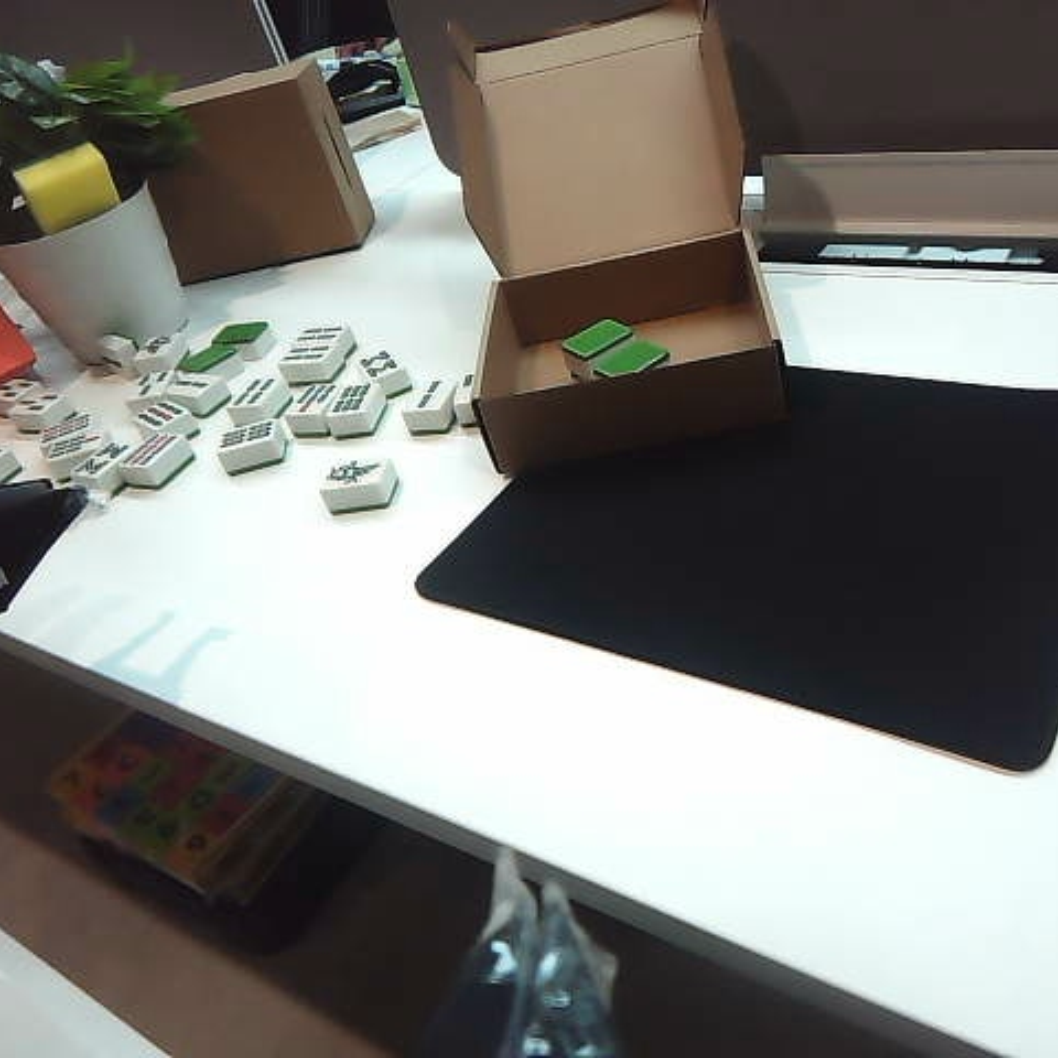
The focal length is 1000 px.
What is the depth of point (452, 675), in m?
0.539
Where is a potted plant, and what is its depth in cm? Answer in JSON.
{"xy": [98, 276], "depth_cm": 91.9}
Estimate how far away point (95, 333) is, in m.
0.948
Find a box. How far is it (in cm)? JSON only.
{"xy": [598, 131], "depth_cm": 82.1}
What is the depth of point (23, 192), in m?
0.866
